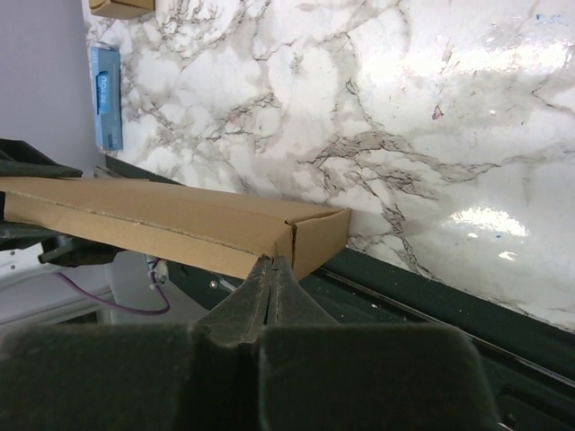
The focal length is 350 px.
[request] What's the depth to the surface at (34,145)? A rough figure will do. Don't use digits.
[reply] twenty-six inches
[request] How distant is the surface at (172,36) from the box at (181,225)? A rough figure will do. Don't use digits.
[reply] fourteen inches
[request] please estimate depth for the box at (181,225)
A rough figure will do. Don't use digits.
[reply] seven inches
